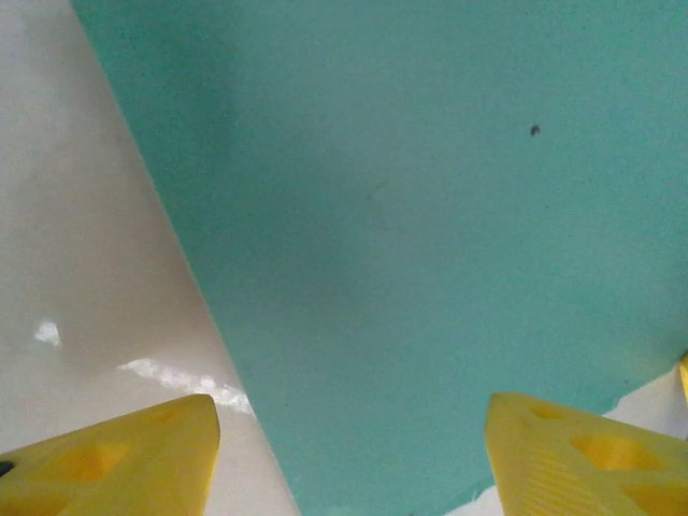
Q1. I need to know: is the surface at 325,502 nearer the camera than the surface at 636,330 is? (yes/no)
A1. yes

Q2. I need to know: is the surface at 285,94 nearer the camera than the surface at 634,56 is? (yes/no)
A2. yes

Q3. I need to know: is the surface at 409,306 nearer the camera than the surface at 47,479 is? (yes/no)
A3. no

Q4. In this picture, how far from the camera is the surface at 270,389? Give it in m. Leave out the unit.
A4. 0.121

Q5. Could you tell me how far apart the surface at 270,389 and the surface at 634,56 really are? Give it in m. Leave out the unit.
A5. 0.150

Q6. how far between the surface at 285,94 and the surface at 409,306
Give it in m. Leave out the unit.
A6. 0.071

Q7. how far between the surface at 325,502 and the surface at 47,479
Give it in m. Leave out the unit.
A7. 0.110

